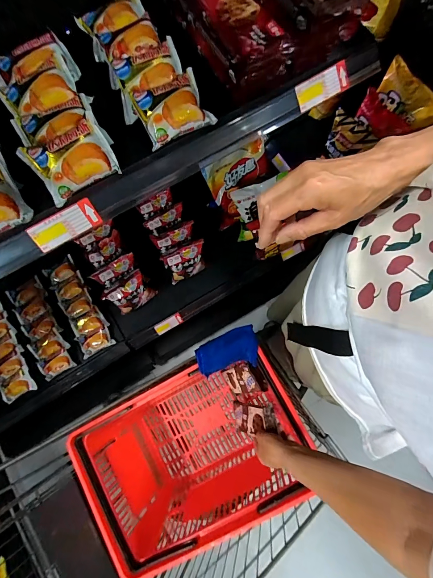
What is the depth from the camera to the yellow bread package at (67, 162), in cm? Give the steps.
Edges: (38, 176), (107, 136)
Actual size across the view: about 10.5 cm
Apparent size = sqrt((107 - 38)^2 + (176 - 136)^2) = 80 px
Focal length: about 290 px
Distance from the camera = focal length * actual size / apparent size = 290 * 10.5 / 80 = 38.1 cm
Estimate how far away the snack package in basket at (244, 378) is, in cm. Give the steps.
Edges: (224, 378), (264, 378)
Actual size across the view: about 10.3 cm
Apparent size = 264 - 224 = 40 px
Distance from the camera = focal length * actual size / apparent size = 290 * 10.3 / 40 = 74.7 cm
